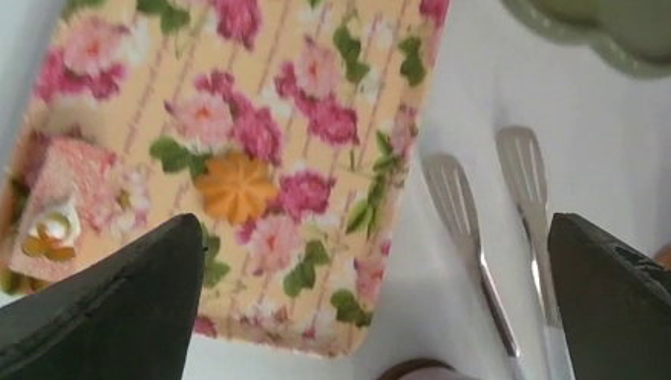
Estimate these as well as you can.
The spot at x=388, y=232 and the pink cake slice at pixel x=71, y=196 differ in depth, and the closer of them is the pink cake slice at pixel x=71, y=196.
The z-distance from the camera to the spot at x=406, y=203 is 43 centimeters.
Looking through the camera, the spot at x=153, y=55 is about 37 centimeters away.
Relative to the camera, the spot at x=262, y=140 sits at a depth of 39 centimeters.
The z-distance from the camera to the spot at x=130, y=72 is 36 centimeters.
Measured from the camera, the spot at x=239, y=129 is 38 centimeters away.
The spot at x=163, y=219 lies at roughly 37 centimeters from the camera.
